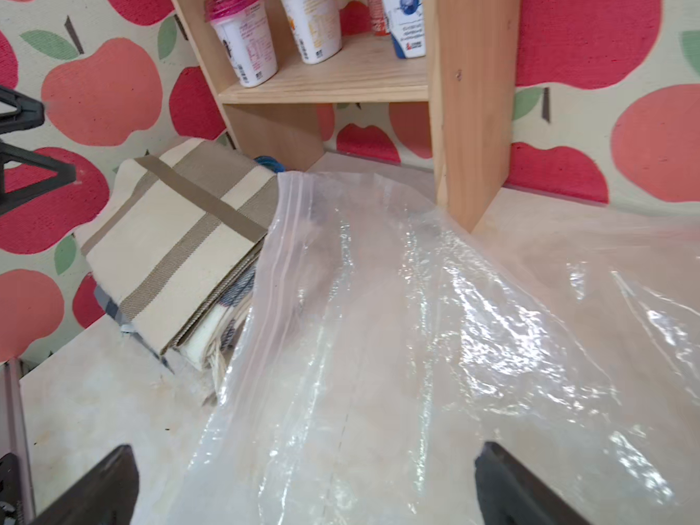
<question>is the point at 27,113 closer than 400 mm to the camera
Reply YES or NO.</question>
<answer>YES</answer>
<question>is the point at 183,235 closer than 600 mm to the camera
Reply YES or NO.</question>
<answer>YES</answer>
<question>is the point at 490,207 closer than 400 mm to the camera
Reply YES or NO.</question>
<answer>NO</answer>
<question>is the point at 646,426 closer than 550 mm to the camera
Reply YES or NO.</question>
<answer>YES</answer>
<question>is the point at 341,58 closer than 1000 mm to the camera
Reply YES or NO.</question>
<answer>YES</answer>
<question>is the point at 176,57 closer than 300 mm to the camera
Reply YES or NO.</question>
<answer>NO</answer>
